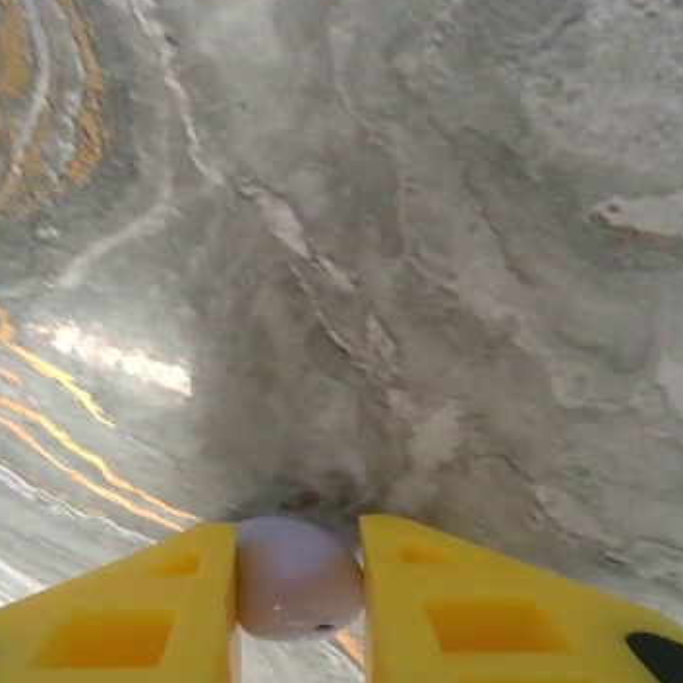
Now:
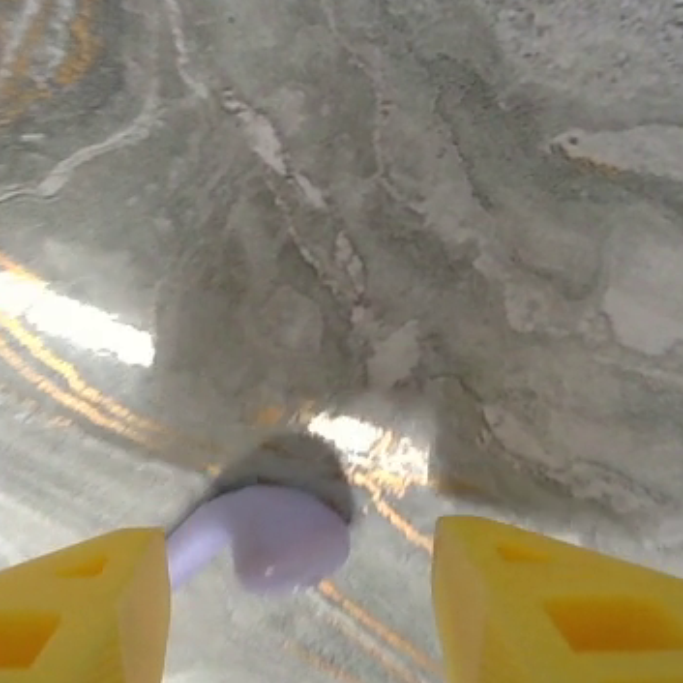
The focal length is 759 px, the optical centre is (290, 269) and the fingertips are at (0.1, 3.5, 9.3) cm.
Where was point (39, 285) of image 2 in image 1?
[66, 379]
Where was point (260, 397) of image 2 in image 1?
[298, 484]
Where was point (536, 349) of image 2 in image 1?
[587, 425]
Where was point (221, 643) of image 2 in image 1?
out of view
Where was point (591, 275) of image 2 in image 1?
[641, 347]
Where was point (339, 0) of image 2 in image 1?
[353, 78]
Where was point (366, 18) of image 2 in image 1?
[383, 94]
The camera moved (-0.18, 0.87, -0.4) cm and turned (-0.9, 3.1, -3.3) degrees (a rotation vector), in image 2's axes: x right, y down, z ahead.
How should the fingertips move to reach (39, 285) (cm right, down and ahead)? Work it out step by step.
In image 1: (66, 379)
Lens distortion: small
Corrected for the turn = (66, 379) rotated by (0.9, -3.1, 3.3) degrees = (15, 354)
Parallax in y = 354 - 285 = 69 px
Pixels from centre = 354 - 269 = 85 px
Depth = (focal length * move down - pixels from centre * move ahead) / parallax = (759 * 0.87 - 85 * (-0.4)) / 69 = (660.33 - (-34)) / 69 = 694.33 / 69 = 10.1 cm
Right of the camera = (x - centre x) * depth / focal length = (39 - 290) * 10.1 / 759 = -3.3 cm
Down from the camera = (y - centre y) * depth / focal length = (285 - 269) * 10.1 / 759 = 0.2 cm
From the fingertips = (right, down, depth) - fingertips = (-3.3, 0.2, 10.1) - (0.1, 3.5, 9.3) = (-3.4, -3.3, 0.8) cm
Is that point where the fingertips would close? no
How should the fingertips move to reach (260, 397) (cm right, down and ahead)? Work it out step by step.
In image 1: (298, 484)
Lens distortion: small
Corrected for the turn = (298, 484) rotated by (0.9, -3.1, 3.3) degrees = (245, 470)
Parallax in y = 470 - 397 = 73 px
Pixels from centre = 470 - 269 = 201 px
Depth = (focal length * move down - pixels from centre * move ahead) / parallax = (759 * 0.87 - 201 * (-0.4)) / 73 = (660.33 - (-80.4)) / 73 = 740.73 / 73 = 10.1 cm
Right of the camera = (x - centre x) * depth / focal length = (260 - 290) * 10.1 / 759 = -0.4 cm
Down from the camera = (y - centre y) * depth / focal length = (397 - 269) * 10.1 / 759 = 1.7 cm
From the fingertips = (right, down, depth) - fingertips = (-0.4, 1.7, 10.1) - (0.1, 3.5, 9.3) = (-0.5, -1.8, 0.8) cm
Is that point where the fingertips would close? maybe
